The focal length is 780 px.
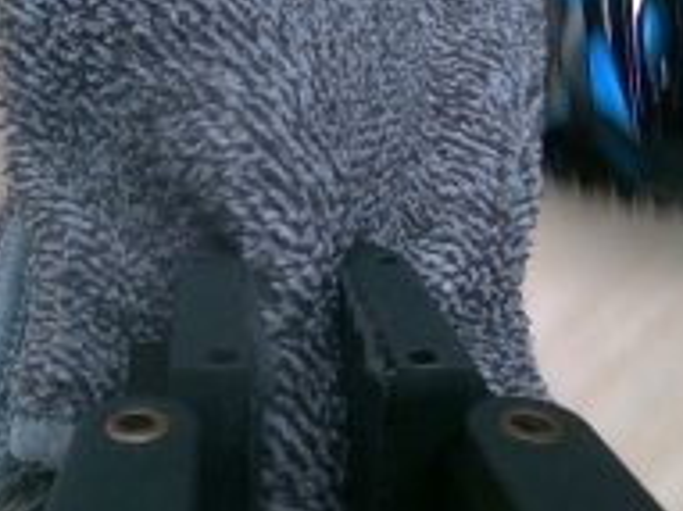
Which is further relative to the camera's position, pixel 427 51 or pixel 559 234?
pixel 559 234

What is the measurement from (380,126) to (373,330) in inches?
1.12

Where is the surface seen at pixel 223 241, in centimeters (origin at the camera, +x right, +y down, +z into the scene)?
(-1.3, -0.2, 8.4)

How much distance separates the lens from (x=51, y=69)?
3.26 inches

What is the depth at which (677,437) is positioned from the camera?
0.671 feet

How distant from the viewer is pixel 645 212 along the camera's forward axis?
228 millimetres

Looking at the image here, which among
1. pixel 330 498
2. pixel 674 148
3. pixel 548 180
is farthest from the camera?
pixel 548 180

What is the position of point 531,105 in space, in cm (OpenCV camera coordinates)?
(2.4, -2.0, 10.6)

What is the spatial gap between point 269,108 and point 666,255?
0.555ft

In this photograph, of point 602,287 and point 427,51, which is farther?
point 602,287

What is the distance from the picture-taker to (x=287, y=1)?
0.292ft

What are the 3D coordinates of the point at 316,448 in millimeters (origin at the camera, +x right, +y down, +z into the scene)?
(-3, 20, 80)

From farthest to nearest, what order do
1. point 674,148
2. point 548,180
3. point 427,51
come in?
point 548,180
point 674,148
point 427,51

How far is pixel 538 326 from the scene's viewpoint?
8.02 inches

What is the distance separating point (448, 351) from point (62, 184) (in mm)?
46

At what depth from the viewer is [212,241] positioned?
8.4 centimetres

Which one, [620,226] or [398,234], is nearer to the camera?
[398,234]

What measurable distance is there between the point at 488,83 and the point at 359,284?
3.7 centimetres

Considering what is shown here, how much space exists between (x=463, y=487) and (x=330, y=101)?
4.4 cm

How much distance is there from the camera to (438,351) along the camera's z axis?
0.236 ft

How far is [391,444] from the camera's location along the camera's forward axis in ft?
0.237

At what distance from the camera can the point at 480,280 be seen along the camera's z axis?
0.313 ft

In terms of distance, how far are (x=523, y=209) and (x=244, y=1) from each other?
0.141 ft
